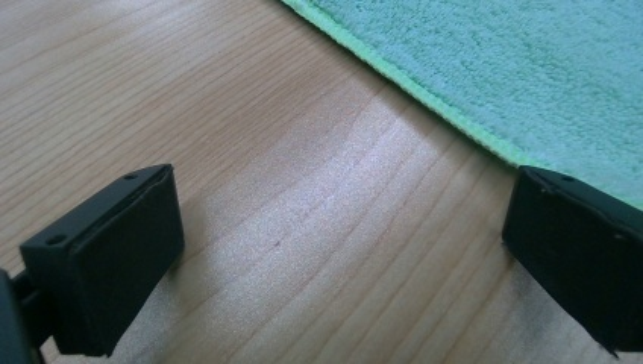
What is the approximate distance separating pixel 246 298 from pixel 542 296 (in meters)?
0.081

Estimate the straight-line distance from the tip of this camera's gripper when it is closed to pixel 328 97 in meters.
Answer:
0.037

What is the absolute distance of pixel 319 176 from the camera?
103mm

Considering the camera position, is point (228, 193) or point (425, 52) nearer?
point (228, 193)

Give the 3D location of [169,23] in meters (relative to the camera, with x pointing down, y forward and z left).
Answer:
(-0.062, 0.128, 0.059)

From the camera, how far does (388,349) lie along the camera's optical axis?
0.275ft

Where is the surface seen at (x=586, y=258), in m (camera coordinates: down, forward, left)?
(0.015, 0.064, -0.052)

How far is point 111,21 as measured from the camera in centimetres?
12.7

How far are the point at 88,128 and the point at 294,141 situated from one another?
69mm

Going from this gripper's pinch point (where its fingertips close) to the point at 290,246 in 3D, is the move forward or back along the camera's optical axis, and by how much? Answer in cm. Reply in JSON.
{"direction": "back", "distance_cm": 1.8}

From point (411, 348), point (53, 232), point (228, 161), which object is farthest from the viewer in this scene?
point (228, 161)

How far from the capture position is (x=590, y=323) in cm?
6.4

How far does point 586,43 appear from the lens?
4.95 inches

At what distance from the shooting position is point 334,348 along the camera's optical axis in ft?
0.275

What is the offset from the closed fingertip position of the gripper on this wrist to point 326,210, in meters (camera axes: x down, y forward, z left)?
(0.002, -0.014, 0.009)

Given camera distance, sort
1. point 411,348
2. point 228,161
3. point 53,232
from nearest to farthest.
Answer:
1. point 53,232
2. point 411,348
3. point 228,161

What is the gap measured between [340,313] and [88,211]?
0.206ft

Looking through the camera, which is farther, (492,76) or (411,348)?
(492,76)

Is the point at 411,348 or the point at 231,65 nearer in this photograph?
the point at 411,348

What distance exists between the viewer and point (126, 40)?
12.4cm

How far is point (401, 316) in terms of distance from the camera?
8.7cm

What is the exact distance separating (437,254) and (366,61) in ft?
0.237

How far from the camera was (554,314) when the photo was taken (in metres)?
0.087

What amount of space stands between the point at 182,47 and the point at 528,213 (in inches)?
4.92

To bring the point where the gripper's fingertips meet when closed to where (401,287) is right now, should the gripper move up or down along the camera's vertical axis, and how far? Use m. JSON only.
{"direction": "down", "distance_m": 0.022}

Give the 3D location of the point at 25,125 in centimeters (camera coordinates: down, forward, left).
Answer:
(-1.9, 10.9, 9.9)

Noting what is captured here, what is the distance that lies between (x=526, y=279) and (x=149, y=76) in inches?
5.45
